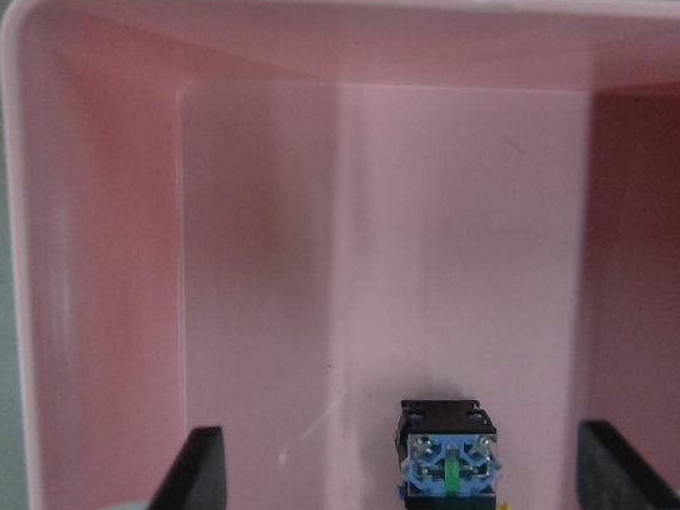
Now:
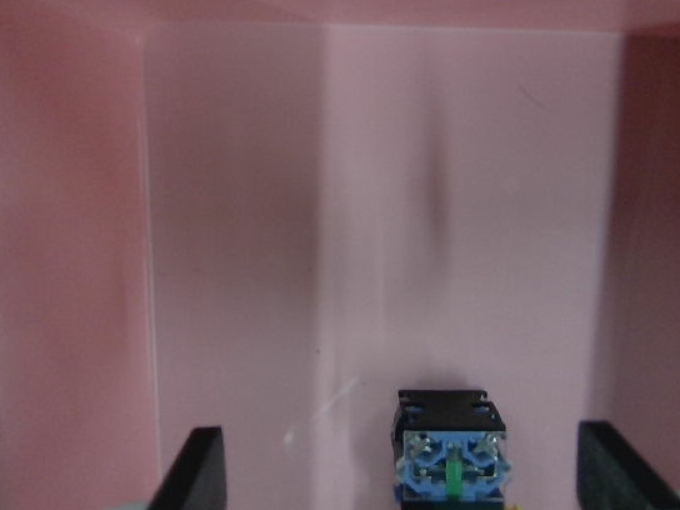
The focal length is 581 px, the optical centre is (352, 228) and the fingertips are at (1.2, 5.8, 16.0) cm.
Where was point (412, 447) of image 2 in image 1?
[415, 449]
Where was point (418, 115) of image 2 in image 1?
[416, 160]
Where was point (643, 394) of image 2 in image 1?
[616, 402]
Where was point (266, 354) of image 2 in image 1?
[284, 369]
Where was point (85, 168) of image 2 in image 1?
[134, 203]
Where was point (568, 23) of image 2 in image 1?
[544, 84]
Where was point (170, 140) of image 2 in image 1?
[202, 179]
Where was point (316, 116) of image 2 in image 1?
[330, 161]
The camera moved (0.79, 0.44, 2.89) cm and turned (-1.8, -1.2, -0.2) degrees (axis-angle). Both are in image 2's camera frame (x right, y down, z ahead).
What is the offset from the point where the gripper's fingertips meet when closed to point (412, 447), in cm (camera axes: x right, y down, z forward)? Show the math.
Match in image 1: (415, 449)
Lens distortion: small
With the camera's turn undone = (415, 449) rotated by (1.8, 1.2, 0.2) degrees = (426, 429)
Shift in y = 429 − 447 = -18 px
Pixels from centre = 429 − 228 = 201 px
Depth = (focal length × move down − pixels from centre × move ahead) / shift = (581 × 0.44 − 201 × 2.89) / (-18) = (255.64 − 580.89) / (-18) = -325.25 / (-18) = 18.1 cm
Right of the camera = (x − centre x) × depth / focal length = (412 − 352) × 18.1 / 581 = 1.9 cm
Down from the camera = (y − centre y) × depth / focal length = (447 − 228) × 18.1 / 581 = 6.8 cm
From the fingertips = (right, down, depth) − fingertips = (1.9, 6.8, 18.1) − (1.2, 5.8, 16.0) = (0.7, 1.0, 2.1) cm
If I closed now, would that point be between the fingertips? no
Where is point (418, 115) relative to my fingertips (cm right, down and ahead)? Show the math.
Match in image 1: (416, 160)
Lens distortion: small
With the camera's turn undone = (416, 160) rotated by (1.8, 1.2, 0.2) degrees = (429, 141)
Shift in y = 141 − 115 = 26 px
Pixels from centre = 141 − 228 = -87 px
Depth = (focal length × move down − pixels from centre × move ahead) / shift = (581 × 0.44 − (-87) × 2.89) / 26 = (255.64 − (-251.43)) / 26 = 507.07 / 26 = 19.5 cm
Right of the camera = (x − centre x) × depth / focal length = (418 − 352) × 19.5 / 581 = 2.2 cm
Down from the camera = (y − centre y) × depth / focal length = (115 − 228) × 19.5 / 581 = -3.8 cm
From the fingertips = (right, down, depth) − fingertips = (2.2, -3.8, 19.5) − (1.2, 5.8, 16.0) = (1.0, -9.6, 3.5) cm
If I closed now, would that point be between the fingertips? no
